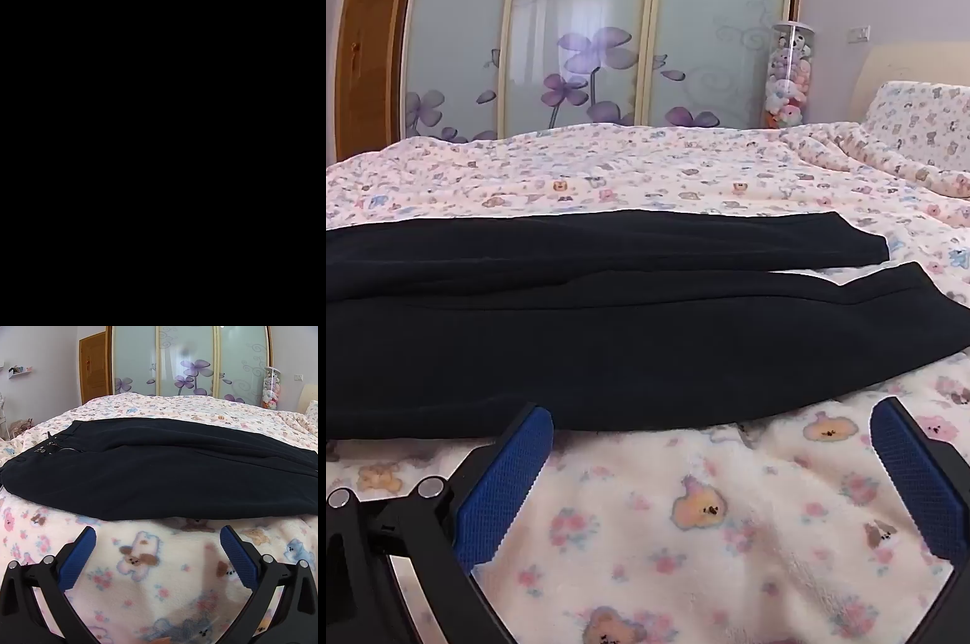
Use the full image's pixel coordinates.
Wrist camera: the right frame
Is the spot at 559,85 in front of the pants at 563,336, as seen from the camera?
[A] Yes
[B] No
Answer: [B]
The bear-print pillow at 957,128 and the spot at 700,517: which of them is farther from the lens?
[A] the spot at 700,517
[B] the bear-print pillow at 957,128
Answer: [B]
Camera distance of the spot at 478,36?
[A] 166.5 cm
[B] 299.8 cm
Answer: [A]
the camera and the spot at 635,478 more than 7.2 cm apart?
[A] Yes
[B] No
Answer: [A]
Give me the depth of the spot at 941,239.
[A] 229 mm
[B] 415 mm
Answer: [B]
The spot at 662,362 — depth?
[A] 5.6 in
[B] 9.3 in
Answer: [B]
